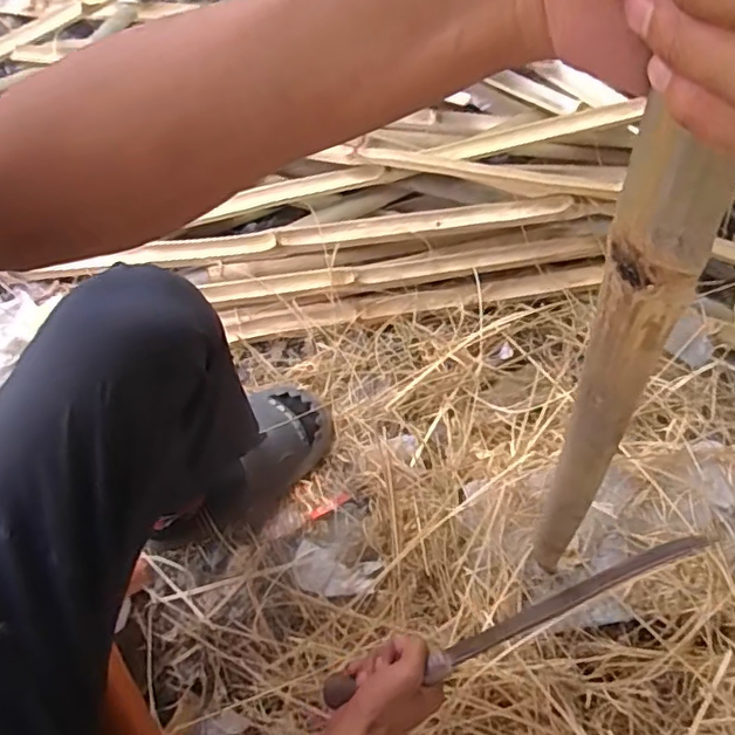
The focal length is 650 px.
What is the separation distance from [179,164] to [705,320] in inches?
36.45

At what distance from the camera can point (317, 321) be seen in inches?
37.16

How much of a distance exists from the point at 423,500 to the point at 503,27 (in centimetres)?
68.8

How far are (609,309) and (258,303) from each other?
70.3cm

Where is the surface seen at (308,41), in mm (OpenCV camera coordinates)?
(-21, -113, 229)

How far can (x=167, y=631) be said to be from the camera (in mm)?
814

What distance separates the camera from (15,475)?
43.9 cm

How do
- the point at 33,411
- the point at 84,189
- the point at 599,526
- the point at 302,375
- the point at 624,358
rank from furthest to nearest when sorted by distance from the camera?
the point at 302,375
the point at 599,526
the point at 33,411
the point at 624,358
the point at 84,189

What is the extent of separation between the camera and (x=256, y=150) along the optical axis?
0.26 m

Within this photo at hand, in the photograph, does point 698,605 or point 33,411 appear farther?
point 698,605

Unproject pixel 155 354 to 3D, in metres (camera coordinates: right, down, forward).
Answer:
(-0.140, -0.009, 0.432)

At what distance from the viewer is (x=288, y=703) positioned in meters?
0.77

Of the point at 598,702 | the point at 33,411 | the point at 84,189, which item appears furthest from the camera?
the point at 598,702

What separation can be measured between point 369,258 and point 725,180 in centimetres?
76.3

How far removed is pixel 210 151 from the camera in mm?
260

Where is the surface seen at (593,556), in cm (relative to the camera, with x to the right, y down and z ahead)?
(27.1, 22.6, 77.8)

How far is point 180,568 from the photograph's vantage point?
850 millimetres

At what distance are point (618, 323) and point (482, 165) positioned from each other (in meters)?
0.73

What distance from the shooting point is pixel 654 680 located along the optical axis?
0.72 metres

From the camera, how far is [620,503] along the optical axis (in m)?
0.80

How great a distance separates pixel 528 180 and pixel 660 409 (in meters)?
0.38

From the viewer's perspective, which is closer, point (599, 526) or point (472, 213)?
point (599, 526)

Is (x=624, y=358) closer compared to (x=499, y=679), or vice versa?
(x=624, y=358)
